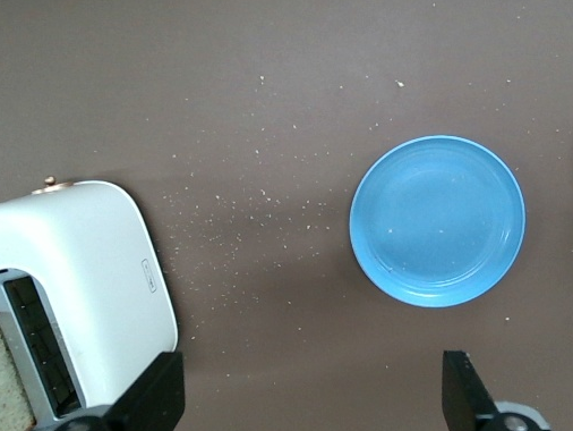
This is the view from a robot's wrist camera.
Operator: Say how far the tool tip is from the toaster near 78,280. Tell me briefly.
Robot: Around 29 centimetres to the toaster near 78,280.
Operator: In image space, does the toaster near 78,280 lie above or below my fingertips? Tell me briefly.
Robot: In the image, the toaster near 78,280 is above the fingertips.
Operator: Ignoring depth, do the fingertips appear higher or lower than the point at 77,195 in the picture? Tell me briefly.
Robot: In the picture, the fingertips appear lower than the point at 77,195.
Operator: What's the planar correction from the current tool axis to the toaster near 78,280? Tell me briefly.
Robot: Move 21 centimetres to the left and 3 centimetres down.
